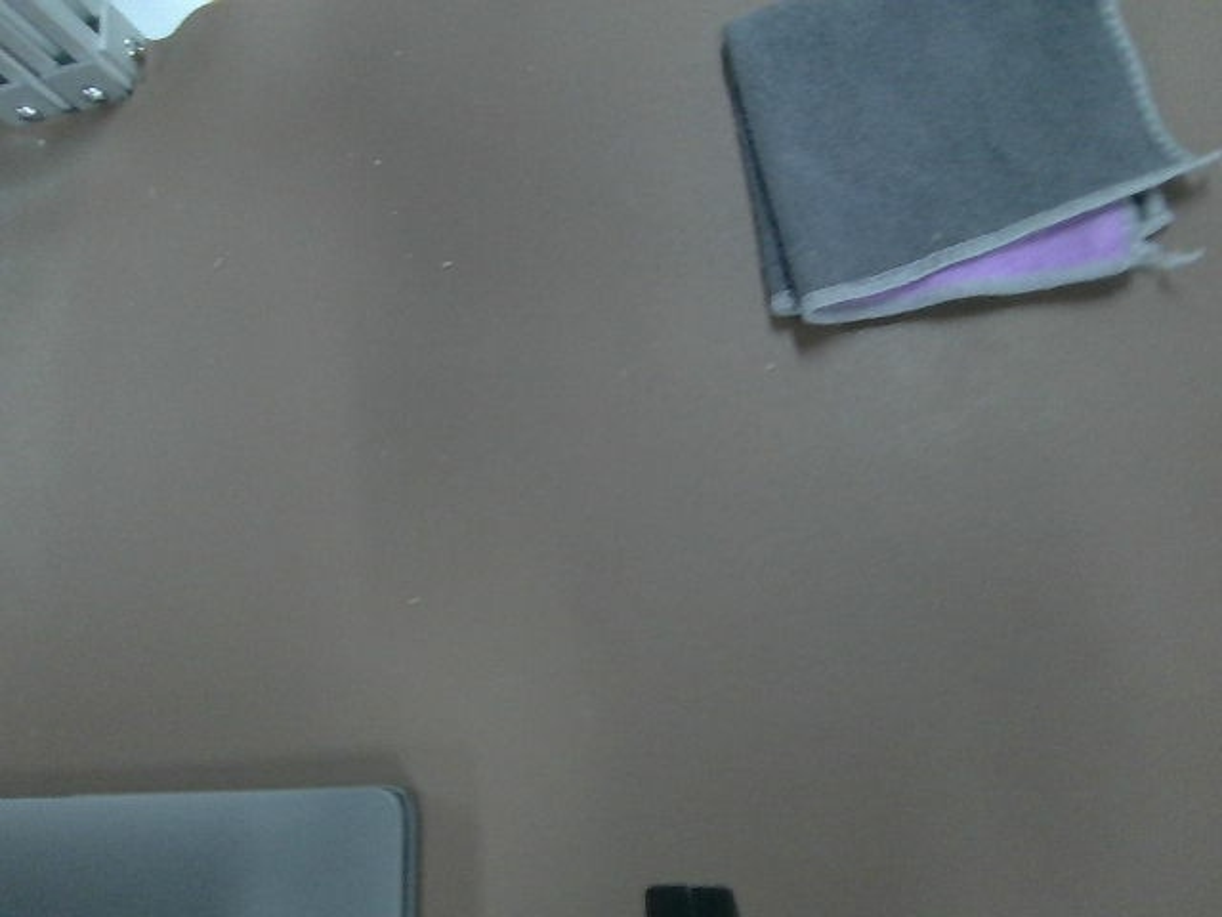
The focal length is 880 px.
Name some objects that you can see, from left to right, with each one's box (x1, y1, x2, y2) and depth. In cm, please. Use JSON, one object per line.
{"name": "gray laptop", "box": [0, 787, 416, 917], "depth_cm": 27.6}
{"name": "gray folded cloth", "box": [726, 0, 1216, 323], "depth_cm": 29.4}

